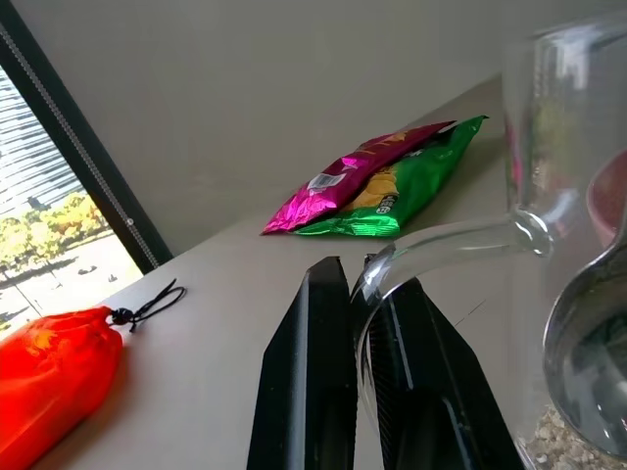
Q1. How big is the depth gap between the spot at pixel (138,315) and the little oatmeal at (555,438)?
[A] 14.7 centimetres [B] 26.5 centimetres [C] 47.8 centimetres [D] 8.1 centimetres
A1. [B]

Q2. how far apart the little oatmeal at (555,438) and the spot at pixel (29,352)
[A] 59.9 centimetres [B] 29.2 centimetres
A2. [B]

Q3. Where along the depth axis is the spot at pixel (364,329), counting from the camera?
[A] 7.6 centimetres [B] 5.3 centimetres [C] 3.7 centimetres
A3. [A]

